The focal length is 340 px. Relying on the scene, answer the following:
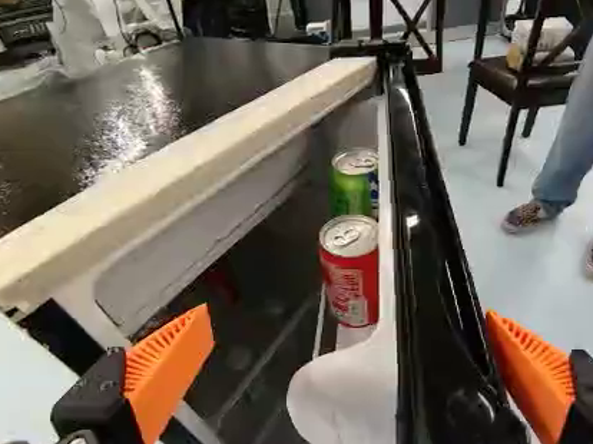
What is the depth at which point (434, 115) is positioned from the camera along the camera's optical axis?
219.8cm

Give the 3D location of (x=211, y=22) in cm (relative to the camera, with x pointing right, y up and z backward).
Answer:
(-61.4, 148.6, -275.6)

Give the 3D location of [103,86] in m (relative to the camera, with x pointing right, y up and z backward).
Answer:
(-0.235, 0.167, -0.475)

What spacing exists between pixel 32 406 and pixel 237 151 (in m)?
1.19

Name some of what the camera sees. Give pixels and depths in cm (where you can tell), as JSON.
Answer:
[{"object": "fridge", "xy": [95, 139], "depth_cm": 34.1}, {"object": "white molded door liner", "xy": [360, 427]}]

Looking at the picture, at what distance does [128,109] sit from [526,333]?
412 mm

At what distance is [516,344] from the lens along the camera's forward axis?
132 mm

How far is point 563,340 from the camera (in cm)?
88.1

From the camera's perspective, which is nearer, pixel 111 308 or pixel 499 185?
pixel 111 308

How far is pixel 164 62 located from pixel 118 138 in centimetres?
25.6

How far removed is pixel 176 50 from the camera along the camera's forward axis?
59.0 centimetres

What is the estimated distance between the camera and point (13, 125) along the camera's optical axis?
402mm

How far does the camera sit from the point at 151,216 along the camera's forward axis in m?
0.25

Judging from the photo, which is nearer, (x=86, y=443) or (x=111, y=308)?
(x=86, y=443)

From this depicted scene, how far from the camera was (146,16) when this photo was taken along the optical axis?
238.4 centimetres

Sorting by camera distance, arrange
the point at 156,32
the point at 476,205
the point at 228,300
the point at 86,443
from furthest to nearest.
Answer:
the point at 156,32
the point at 476,205
the point at 228,300
the point at 86,443

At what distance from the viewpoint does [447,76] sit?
2.73 meters

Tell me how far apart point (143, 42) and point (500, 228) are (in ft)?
7.85
